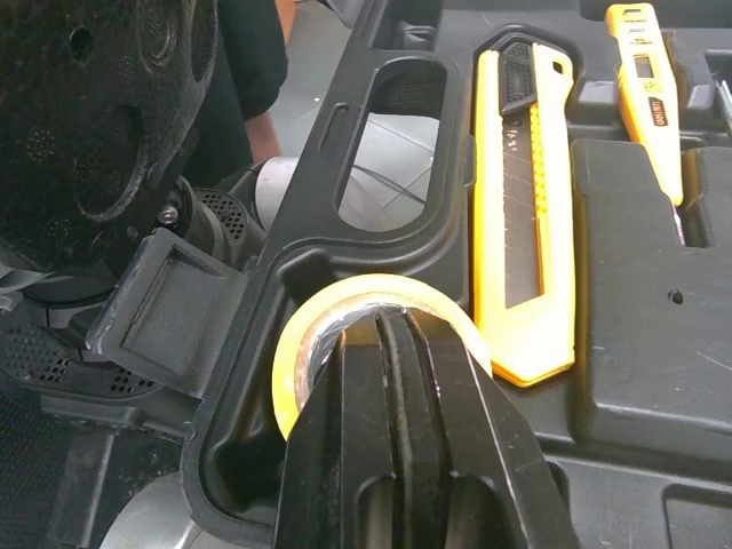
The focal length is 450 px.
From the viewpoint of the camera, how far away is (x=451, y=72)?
0.493ft

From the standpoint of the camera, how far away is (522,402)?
0.10m

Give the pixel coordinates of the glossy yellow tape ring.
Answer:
(301, 343)

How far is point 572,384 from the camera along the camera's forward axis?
0.336 ft

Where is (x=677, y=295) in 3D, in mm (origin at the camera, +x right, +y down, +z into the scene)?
(76, 5, 107)

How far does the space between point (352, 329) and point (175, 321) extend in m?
0.05

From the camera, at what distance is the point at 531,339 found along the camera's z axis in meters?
0.11

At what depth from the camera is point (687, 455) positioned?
0.09 m

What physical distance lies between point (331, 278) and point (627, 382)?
0.237ft

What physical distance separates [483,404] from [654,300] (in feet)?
0.22

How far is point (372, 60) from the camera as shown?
0.15m

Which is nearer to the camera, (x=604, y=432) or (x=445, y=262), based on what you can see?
(x=604, y=432)

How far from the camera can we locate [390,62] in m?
0.15

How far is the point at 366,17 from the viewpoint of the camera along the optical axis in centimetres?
16.9

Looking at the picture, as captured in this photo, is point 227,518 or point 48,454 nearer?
point 227,518

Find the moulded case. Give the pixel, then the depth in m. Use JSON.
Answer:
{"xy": [641, 376], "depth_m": 0.097}

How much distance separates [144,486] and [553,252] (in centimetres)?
21.8

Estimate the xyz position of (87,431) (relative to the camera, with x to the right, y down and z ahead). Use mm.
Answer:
(-144, 81, 230)

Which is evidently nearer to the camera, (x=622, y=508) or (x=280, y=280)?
(x=622, y=508)
